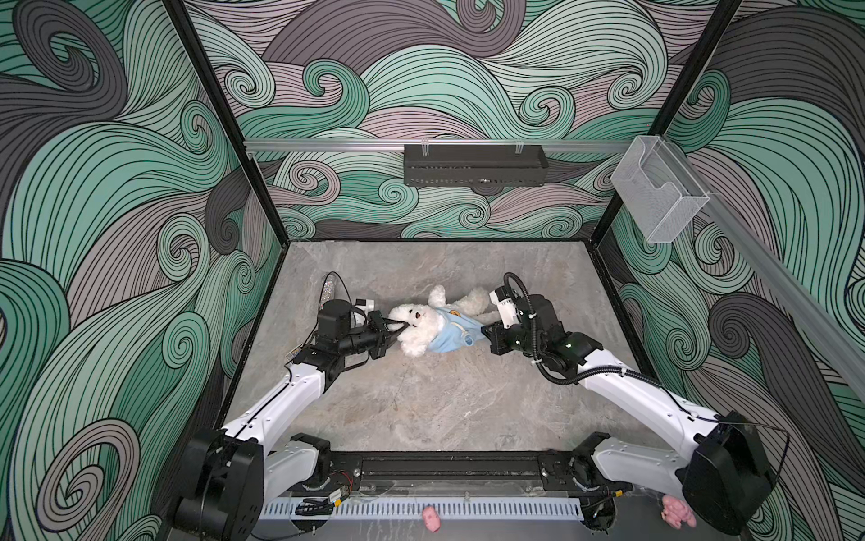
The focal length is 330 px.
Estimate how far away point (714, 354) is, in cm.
77.3
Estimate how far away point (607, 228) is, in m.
1.194
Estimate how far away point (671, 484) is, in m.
0.481
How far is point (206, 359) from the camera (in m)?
0.843
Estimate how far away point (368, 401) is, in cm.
85.9
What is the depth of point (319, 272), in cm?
114.3
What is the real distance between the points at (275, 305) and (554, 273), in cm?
94.1
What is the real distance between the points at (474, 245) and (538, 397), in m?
0.567
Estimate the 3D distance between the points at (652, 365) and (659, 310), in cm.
16.8
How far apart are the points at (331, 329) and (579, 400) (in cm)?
66.5
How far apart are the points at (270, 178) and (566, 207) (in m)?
1.021
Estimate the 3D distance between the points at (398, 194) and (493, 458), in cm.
83.1
